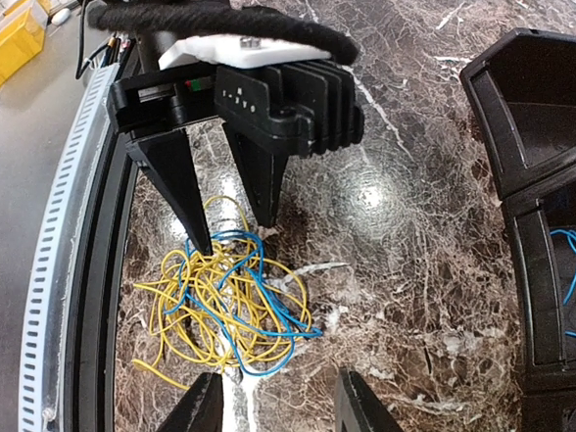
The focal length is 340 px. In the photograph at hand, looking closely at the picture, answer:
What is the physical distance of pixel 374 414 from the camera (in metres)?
0.068

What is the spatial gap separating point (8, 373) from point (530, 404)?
42.8cm

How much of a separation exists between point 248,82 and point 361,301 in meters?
0.162

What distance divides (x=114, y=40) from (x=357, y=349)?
1.680 feet

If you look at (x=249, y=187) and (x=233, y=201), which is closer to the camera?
(x=249, y=187)

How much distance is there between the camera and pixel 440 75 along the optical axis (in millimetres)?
276

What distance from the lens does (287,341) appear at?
20.7 cm

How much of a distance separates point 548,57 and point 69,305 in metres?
0.458

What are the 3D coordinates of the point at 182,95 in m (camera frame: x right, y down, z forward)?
(-0.049, -0.056, 0.145)

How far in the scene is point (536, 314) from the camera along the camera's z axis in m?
0.151

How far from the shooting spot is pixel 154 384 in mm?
210

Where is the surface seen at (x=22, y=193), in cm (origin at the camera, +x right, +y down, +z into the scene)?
(-32.9, -2.8, 32.5)

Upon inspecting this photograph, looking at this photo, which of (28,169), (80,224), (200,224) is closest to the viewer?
(200,224)

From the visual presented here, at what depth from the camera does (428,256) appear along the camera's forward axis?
213mm

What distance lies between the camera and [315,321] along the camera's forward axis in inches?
8.28

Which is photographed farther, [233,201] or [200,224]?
[233,201]

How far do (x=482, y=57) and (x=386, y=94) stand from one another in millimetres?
93

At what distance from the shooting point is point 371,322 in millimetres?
203

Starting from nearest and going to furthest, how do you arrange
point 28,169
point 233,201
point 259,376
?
1. point 259,376
2. point 233,201
3. point 28,169

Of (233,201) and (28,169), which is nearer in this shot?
(233,201)

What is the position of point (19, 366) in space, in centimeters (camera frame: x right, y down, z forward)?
(-25.9, 14.7, 22.9)

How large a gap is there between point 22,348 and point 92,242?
13.5 cm

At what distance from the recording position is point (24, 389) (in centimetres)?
21.9
